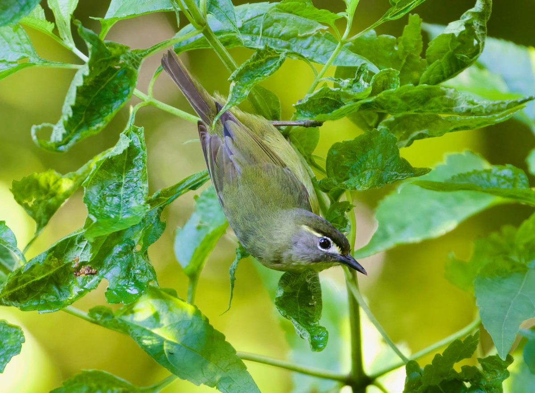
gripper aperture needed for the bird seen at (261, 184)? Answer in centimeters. It measures about 3.8 centimeters.
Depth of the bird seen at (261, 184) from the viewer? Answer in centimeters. Close to 33.6 centimeters.
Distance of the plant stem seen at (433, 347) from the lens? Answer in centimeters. Estimated at 26.7 centimeters.
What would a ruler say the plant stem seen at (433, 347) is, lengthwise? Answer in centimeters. About 4.1 centimeters.
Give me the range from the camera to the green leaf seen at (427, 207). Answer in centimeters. Roughly 30.1 centimeters from the viewpoint.
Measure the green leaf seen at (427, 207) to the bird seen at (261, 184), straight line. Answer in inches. Approximately 2.9 inches.
